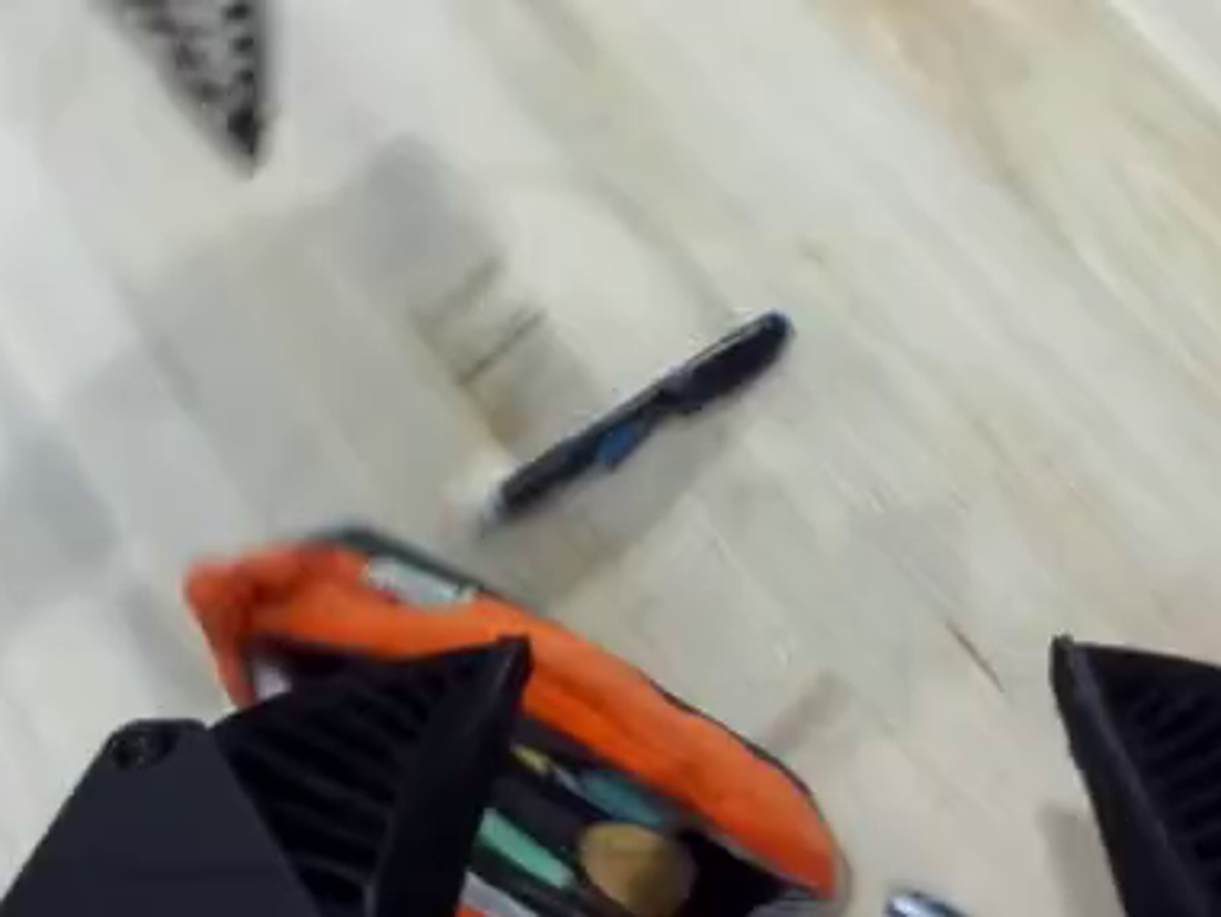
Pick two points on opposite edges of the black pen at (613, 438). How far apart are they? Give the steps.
True span ~ 14.0 cm
Edges: (485, 520), (791, 326)
Apparent span = sqrt((791 - 485)**2 + (520 - 326)**2) = 362 px
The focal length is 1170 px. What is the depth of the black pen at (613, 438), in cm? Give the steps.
Depth = focal length * true span / apparent span = 1170 * 14.0 / 362 = 45.2 cm
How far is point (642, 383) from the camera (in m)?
0.46
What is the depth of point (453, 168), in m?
0.49
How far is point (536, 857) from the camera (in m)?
0.38
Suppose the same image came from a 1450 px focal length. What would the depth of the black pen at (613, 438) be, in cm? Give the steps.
Depth = focal length * true span / apparent span = 1450 * 14.0 / 362 = 56.1 cm
